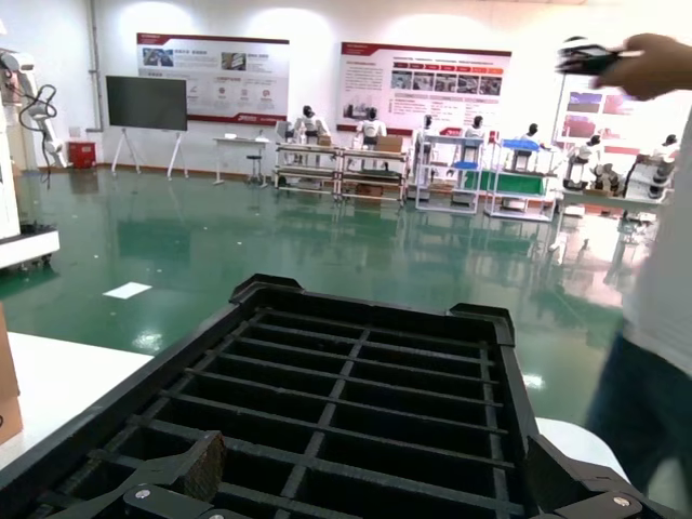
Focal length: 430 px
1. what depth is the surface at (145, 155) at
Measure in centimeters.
Roughly 691.4 cm
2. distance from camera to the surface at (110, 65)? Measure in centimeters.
Roughly 663.7 cm
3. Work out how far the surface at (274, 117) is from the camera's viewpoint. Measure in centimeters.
Roughly 660.3 cm
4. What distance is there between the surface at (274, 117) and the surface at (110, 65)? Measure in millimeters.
Roughly 2739 mm
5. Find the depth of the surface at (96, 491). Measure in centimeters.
Roughly 29.1 cm
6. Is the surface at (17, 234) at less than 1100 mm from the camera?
No
